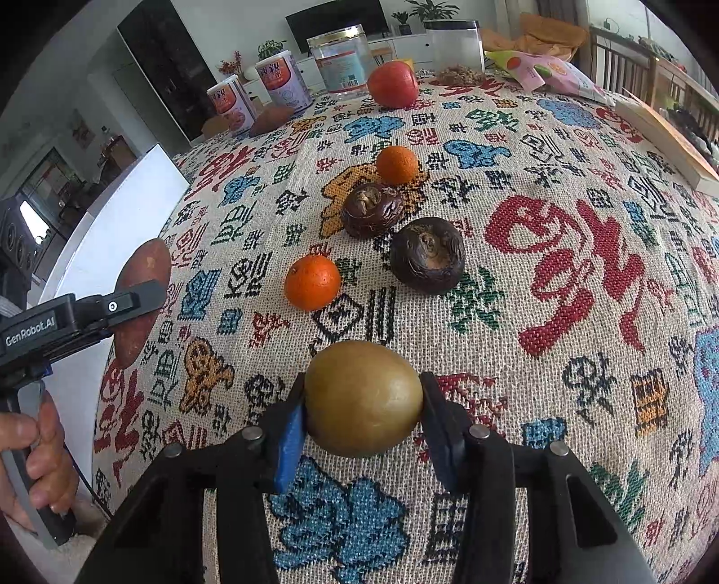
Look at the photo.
If the patterned cloth at pixel (575,329) were slid sideways to the farther side edge of the photo, which edge would it reach, right or left?
=> left
A hand reaching in from which edge of the photo is more likely to knock the patterned cloth at pixel (575,329), left or right?
=> right
